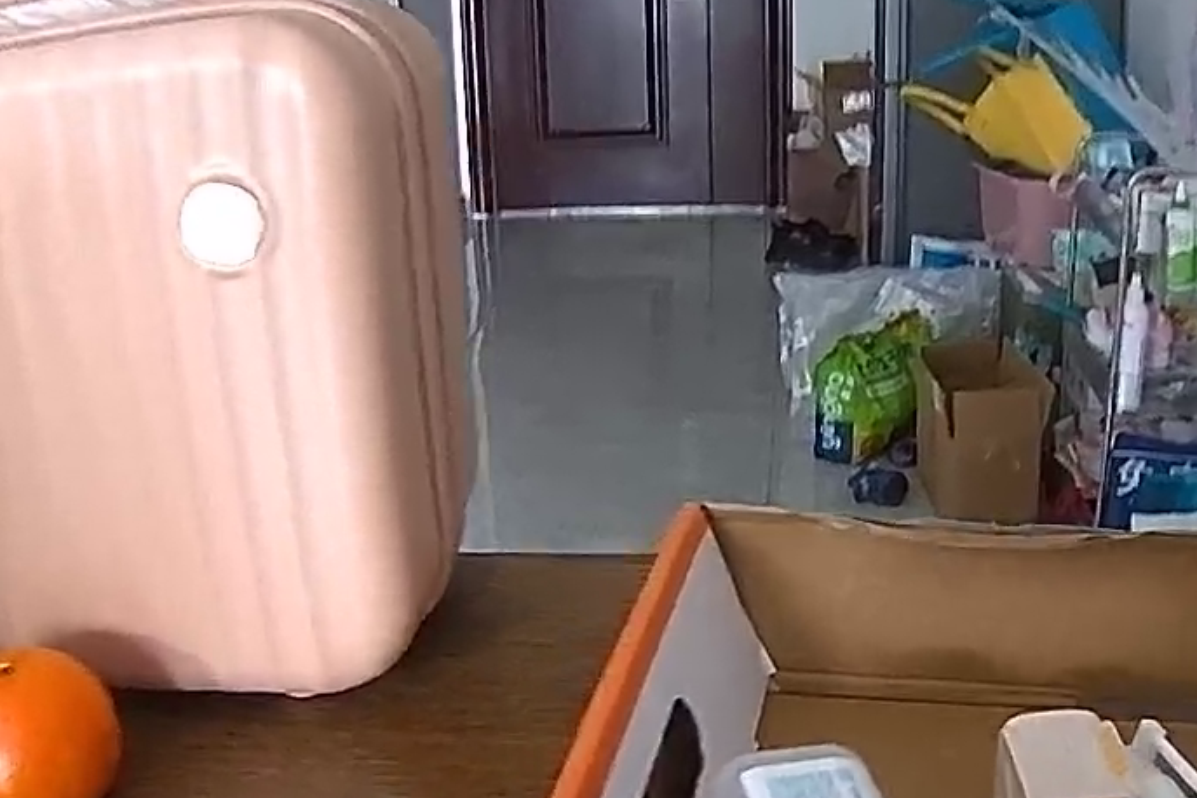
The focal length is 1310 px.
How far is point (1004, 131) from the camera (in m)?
2.484
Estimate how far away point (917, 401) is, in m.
2.544
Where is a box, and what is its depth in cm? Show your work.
Pixel: (980, 394)
Edges: (917, 429), (1046, 432)
Size in pixels = sqrt((1046 - 917)**2 + (432 - 429)**2) = 129 px
True size ~ 23.0 cm
Distance from the camera = focal length * true size / size in pixels = 1310 * 23.0 / 129 = 233.6 cm
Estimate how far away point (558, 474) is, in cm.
257.2
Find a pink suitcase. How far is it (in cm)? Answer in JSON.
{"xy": [136, 220], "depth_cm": 35.1}
